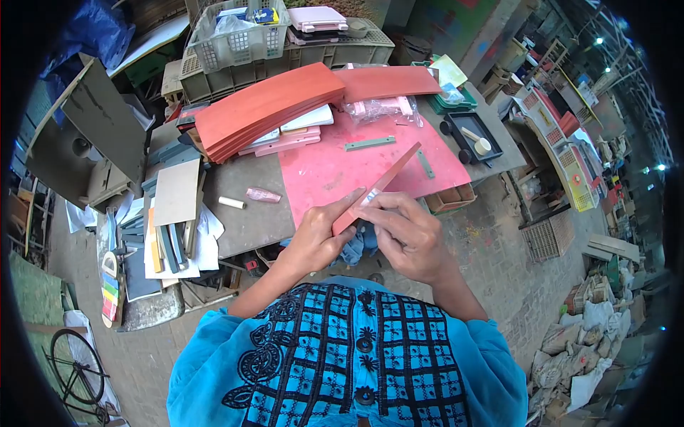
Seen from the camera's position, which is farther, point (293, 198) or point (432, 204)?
point (432, 204)

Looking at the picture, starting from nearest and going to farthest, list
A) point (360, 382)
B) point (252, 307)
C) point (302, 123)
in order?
1. point (360, 382)
2. point (252, 307)
3. point (302, 123)

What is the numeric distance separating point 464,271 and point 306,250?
146.1 centimetres

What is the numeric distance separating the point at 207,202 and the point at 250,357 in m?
0.519

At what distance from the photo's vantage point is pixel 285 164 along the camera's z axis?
615 millimetres

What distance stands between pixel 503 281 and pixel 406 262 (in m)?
1.807

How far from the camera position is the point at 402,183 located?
25.30 inches

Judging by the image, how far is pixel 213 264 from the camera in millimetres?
503

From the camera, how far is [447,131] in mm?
739

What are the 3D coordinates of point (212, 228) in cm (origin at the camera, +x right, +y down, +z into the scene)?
(-36.6, 2.7, 52.4)

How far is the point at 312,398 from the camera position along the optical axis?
136mm

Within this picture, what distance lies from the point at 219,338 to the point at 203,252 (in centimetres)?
39.6

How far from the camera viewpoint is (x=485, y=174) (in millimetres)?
734

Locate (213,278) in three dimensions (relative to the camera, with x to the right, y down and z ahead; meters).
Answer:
(-0.721, 0.328, 1.017)

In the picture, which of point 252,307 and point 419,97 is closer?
point 252,307

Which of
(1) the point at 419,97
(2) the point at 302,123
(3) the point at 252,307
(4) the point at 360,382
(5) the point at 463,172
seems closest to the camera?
(4) the point at 360,382

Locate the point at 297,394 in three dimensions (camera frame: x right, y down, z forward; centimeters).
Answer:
(-4.0, 14.9, 13.7)

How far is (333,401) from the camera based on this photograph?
137mm

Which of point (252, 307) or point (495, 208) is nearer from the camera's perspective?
point (252, 307)

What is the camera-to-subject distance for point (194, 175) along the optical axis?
1.573 ft

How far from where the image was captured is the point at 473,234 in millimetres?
1478

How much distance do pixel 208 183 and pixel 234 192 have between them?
0.101 metres

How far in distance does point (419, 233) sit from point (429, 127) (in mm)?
674
